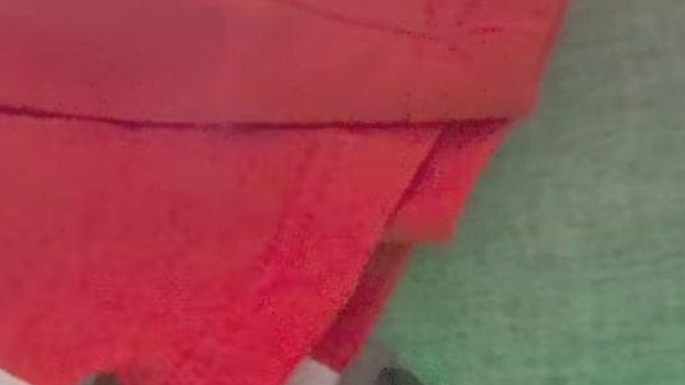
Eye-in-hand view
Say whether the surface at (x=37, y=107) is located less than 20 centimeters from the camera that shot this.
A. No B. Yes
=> B.
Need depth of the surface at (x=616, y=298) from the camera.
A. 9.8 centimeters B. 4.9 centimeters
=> A.
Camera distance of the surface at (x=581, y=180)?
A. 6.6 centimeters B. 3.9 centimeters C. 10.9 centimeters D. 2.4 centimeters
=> C.
